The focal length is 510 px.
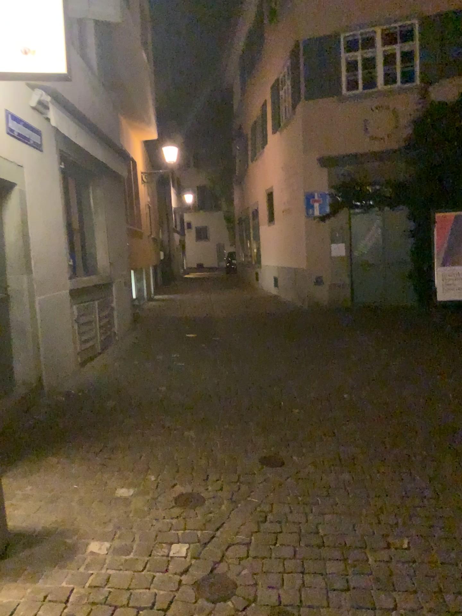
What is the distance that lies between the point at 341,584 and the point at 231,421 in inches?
86.7

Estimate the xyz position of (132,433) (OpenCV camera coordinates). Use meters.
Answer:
(-0.79, 1.06, 4.11)

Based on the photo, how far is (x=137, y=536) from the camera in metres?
2.67

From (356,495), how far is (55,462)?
2.03 metres

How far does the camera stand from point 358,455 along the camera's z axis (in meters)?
3.72

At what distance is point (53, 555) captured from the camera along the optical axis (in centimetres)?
250

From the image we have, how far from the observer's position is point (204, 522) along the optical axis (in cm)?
281

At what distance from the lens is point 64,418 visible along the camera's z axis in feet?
14.5

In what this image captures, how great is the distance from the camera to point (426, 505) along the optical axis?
2990 mm

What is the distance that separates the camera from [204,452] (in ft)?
12.4

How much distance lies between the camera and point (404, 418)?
446 centimetres

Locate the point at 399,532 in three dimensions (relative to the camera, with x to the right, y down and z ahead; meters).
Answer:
(0.90, 1.22, 2.71)

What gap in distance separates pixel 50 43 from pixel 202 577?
11.4 ft

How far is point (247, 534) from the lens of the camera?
106 inches

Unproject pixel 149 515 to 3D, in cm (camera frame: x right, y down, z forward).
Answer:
(-46, 120, 288)
